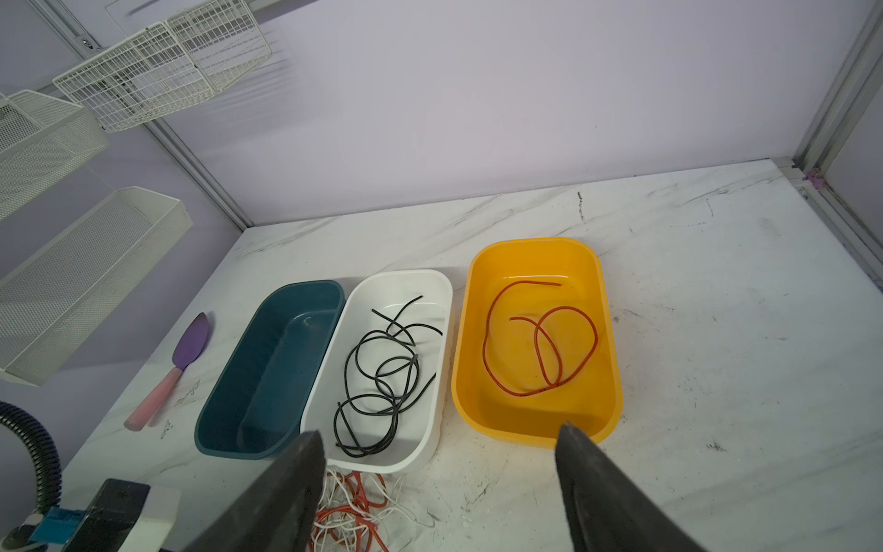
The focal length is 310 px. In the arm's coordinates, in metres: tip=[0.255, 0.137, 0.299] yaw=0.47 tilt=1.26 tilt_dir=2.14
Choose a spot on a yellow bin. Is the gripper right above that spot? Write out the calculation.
Yellow bin: pixel (535, 280)
Spot straight below the gripper: (528, 542)
Gap right in the picture ≈ 0.071 m
Gap up in the picture ≈ 0.277 m
Picture right, in the arm's axes = (cos(yaw), sin(yaw)) = (cos(0.47), sin(0.47)) = (0.892, 0.453)
Picture up, in the arm's axes = (-sin(yaw), cos(yaw)) = (-0.453, 0.892)
Move = gap right * picture right + gap up * picture up = 0.071 * (0.892, 0.453) + 0.277 * (-0.453, 0.892) = (-0.062, 0.279) m
Target = tip + move = (0.255, 0.137) + (-0.062, 0.279) = (0.193, 0.416) m
Distance to move = sqrt((-0.062)^2 + 0.279^2) = 0.286 m
Lined up (within 0.02 m)? 0.286 >= 0.02, so no
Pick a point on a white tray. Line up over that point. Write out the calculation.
White tray: pixel (387, 290)
Spot straight below the gripper: (528, 542)
Gap right in the picture ≈ -0.152 m
Gap up in the picture ≈ 0.290 m
Picture right, in the arm's axes = (cos(yaw), sin(yaw)) = (cos(0.47), sin(0.47)) = (0.892, 0.453)
Picture up, in the arm's axes = (-sin(yaw), cos(yaw)) = (-0.453, 0.892)
Move = gap right * picture right + gap up * picture up = -0.152 * (0.892, 0.453) + 0.290 * (-0.453, 0.892) = (-0.267, 0.190) m
Target = tip + move = (0.255, 0.137) + (-0.267, 0.190) = (-0.012, 0.327) m
Distance to move = sqrt((-0.267)^2 + 0.190^2) = 0.328 m
Already lined up (within 0.02 m)? 0.328 >= 0.02, so no
